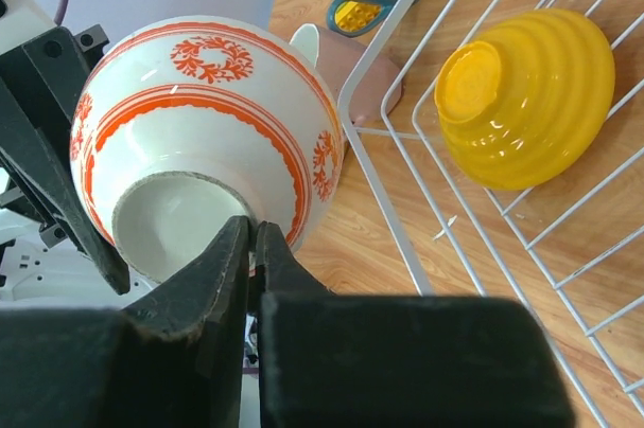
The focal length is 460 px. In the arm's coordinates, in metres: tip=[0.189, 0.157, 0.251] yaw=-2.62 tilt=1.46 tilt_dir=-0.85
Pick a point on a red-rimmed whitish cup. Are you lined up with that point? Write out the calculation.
Red-rimmed whitish cup: at (206, 136)
Where the gripper would land if lowered vertically: (642, 295)
Error right in the image: about 0.012 m, after correcting for the viewing angle (in raw pixels, the point is left of the landing spot)
Error up in the image: about 0.022 m
Image right, in the arm's axes = (cos(yaw), sin(yaw)) = (cos(-2.62), sin(-2.62)) = (-0.867, -0.498)
Image up, in the arm's axes = (-sin(yaw), cos(yaw)) = (0.498, -0.867)
Move = error right * image right + error up * image up = 0.012 * (-0.867, -0.498) + 0.022 * (0.498, -0.867) = (0.001, -0.025) m
New position = tip + move = (0.189, 0.157) + (0.001, -0.025) = (0.190, 0.132) m
Length of the move = sqrt(0.001^2 + (-0.025)^2) = 0.025 m
Lined up (within 0.02 m)? 0.025 >= 0.02, so no
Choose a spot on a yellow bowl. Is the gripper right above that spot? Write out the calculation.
Yellow bowl: at (525, 86)
Where the gripper would land if lowered vertically: (642, 295)
Error right in the image: about 0.006 m, after correcting for the viewing angle (in raw pixels, the point is left of the landing spot)
Error up in the image: about 0.115 m
Image right, in the arm's axes = (cos(yaw), sin(yaw)) = (cos(-2.62), sin(-2.62)) = (-0.867, -0.498)
Image up, in the arm's axes = (-sin(yaw), cos(yaw)) = (0.498, -0.867)
Move = error right * image right + error up * image up = 0.006 * (-0.867, -0.498) + 0.115 * (0.498, -0.867) = (0.052, -0.103) m
New position = tip + move = (0.189, 0.157) + (0.052, -0.103) = (0.241, 0.054) m
Length of the move = sqrt(0.052^2 + (-0.103)^2) = 0.115 m
Lined up (within 0.02 m)? 0.115 >= 0.02, so no
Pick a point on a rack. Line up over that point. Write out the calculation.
Rack: at (556, 226)
Where the gripper would land if lowered vertically: (642, 295)
Error right in the image: about -0.033 m
Error up in the image: about 0.050 m
Image right, in the arm's axes = (cos(yaw), sin(yaw)) = (cos(-2.62), sin(-2.62)) = (-0.867, -0.498)
Image up, in the arm's axes = (-sin(yaw), cos(yaw)) = (0.498, -0.867)
Move = error right * image right + error up * image up = -0.033 * (-0.867, -0.498) + 0.050 * (0.498, -0.867) = (0.054, -0.027) m
New position = tip + move = (0.189, 0.157) + (0.054, -0.027) = (0.243, 0.130) m
Length of the move = sqrt(0.054^2 + (-0.027)^2) = 0.060 m
Lined up before the move (within 0.02 m)? 0.060 >= 0.02, so no
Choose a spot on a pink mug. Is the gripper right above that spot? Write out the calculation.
Pink mug: at (334, 51)
Where the gripper would land if lowered vertically: (642, 295)
Error right in the image: about -0.135 m
Error up in the image: about 0.241 m
Image right, in the arm's axes = (cos(yaw), sin(yaw)) = (cos(-2.62), sin(-2.62)) = (-0.867, -0.498)
Image up, in the arm's axes = (-sin(yaw), cos(yaw)) = (0.498, -0.867)
Move = error right * image right + error up * image up = -0.135 * (-0.867, -0.498) + 0.241 * (0.498, -0.867) = (0.237, -0.142) m
New position = tip + move = (0.189, 0.157) + (0.237, -0.142) = (0.426, 0.015) m
Length of the move = sqrt(0.237^2 + (-0.142)^2) = 0.276 m
Lined up (within 0.02 m)? 0.276 >= 0.02, so no
